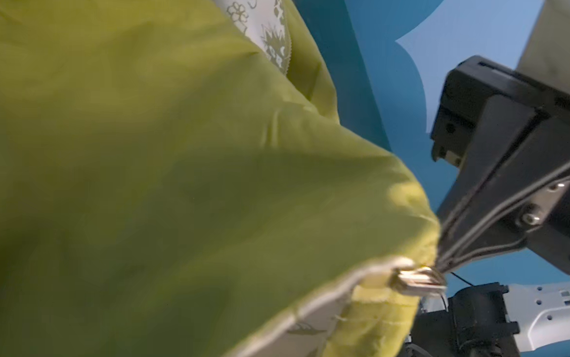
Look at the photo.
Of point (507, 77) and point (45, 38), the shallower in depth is point (507, 77).
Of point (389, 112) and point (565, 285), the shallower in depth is point (565, 285).
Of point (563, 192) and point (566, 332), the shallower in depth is point (563, 192).
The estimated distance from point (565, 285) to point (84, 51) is 49.5 centimetres.
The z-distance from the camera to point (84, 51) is 17.9 centimetres.
